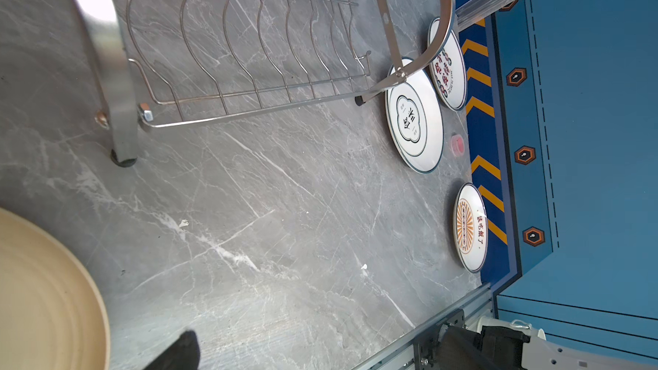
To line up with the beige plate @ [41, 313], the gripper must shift left.
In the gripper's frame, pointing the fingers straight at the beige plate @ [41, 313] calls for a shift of 183 millimetres to the left and 46 millimetres down.
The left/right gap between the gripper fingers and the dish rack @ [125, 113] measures 92 millimetres to the left.
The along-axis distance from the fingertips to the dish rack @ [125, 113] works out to 64 millimetres.
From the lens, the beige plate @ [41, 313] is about 163 millimetres away.
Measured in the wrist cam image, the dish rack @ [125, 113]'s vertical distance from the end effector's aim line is 71 millimetres up.
